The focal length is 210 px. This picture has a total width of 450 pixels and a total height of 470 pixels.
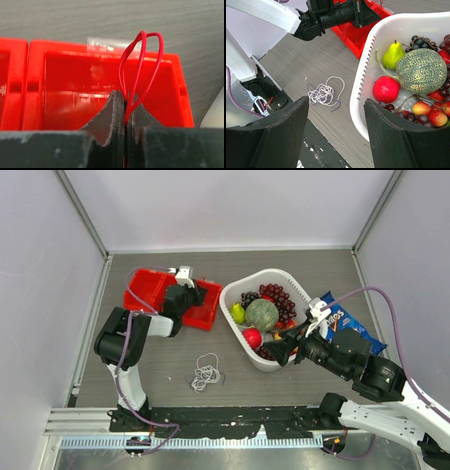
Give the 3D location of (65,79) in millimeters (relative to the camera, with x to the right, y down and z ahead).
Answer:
(-40, -4, 186)

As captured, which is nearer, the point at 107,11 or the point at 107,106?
the point at 107,106

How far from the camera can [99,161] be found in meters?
0.044

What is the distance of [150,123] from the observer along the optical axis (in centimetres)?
8.9

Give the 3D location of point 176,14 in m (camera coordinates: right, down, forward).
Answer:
(0.099, -0.106, 0.312)

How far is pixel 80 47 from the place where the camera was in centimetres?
15.5

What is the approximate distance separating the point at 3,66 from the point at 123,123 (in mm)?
109

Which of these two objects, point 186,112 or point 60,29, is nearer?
point 186,112

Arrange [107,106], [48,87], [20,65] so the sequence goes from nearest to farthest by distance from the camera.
[107,106]
[20,65]
[48,87]

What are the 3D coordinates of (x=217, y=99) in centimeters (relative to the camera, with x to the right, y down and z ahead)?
(12.9, 1.9, 25.1)

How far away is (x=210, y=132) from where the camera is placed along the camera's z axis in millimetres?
34

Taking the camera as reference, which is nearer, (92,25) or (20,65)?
(20,65)

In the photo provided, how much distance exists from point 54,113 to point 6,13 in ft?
0.410

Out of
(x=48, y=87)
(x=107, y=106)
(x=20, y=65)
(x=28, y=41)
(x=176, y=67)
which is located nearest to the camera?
(x=107, y=106)

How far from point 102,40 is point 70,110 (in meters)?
0.095

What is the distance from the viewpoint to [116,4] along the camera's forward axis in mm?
285

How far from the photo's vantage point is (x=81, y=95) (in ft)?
0.723

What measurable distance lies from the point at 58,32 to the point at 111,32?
0.211 ft

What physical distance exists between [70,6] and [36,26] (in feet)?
0.166

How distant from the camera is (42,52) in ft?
0.478

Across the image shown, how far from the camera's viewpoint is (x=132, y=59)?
16.6 centimetres

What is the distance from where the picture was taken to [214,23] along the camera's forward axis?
0.330 m

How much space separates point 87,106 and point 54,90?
0.037 m
